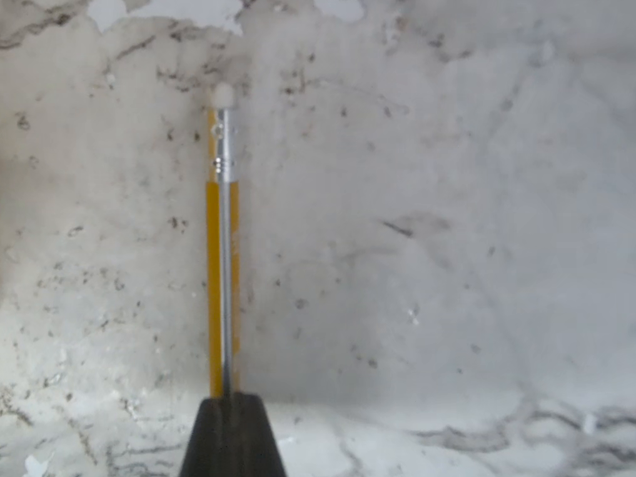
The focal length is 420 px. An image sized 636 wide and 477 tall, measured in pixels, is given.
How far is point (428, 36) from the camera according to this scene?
8.8 cm

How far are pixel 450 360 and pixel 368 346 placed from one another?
0.061ft

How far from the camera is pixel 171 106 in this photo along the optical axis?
0.279ft

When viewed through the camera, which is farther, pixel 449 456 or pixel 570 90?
pixel 449 456

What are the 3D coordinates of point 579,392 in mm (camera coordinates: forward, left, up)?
(117, -56, -31)

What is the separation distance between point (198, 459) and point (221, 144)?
0.057 metres

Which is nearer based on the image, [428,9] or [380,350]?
[428,9]

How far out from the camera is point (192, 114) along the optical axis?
0.283 ft

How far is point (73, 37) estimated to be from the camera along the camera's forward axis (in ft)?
0.255

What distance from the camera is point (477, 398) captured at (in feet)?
0.376

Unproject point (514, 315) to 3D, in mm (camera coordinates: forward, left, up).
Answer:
(109, -42, -15)

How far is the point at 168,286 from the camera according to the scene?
3.83 inches

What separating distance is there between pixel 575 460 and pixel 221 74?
11.8 cm

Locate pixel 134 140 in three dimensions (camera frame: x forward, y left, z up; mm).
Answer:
(86, 41, 20)

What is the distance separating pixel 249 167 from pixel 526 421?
0.281 feet

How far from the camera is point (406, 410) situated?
4.48 inches

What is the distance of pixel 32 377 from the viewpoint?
0.100 meters

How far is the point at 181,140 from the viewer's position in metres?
0.088

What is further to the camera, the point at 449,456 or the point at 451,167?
the point at 449,456

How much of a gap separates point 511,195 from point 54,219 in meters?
0.102
